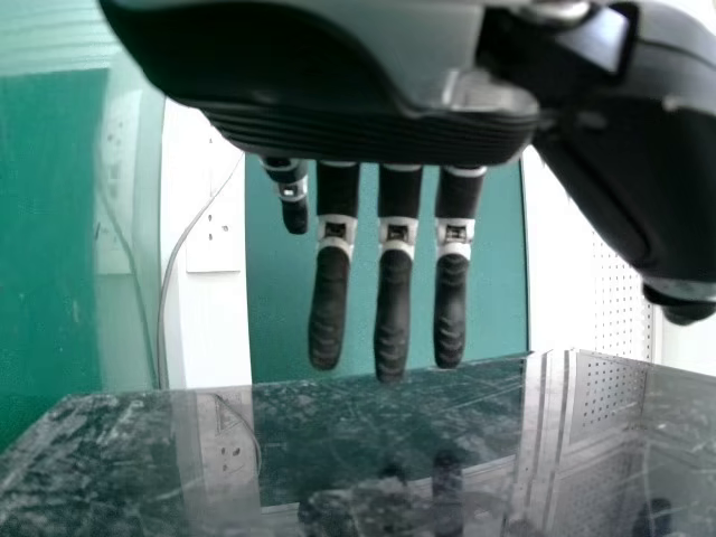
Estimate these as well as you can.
Query: Tell me how far into the scene point column 253, row 395 sits, measured from the camera. I need it in centimeters. Roughly is fine. Tell me briefly.
Result: Approximately 25 cm.
